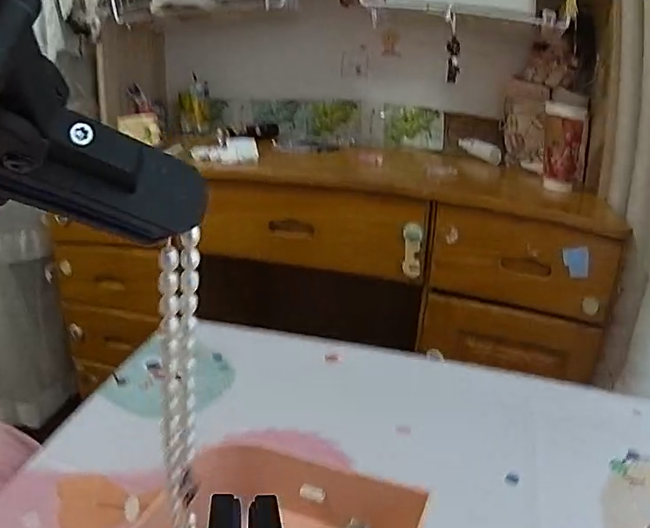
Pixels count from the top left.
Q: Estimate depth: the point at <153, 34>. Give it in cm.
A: It's 136 centimeters away.
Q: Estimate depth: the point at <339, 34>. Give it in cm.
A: It's 136 centimeters away.
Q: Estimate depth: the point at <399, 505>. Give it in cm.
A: It's 29 centimeters away.
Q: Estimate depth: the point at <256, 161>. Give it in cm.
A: It's 103 centimeters away.
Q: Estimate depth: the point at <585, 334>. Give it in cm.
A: It's 89 centimeters away.
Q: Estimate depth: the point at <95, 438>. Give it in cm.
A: It's 35 centimeters away.
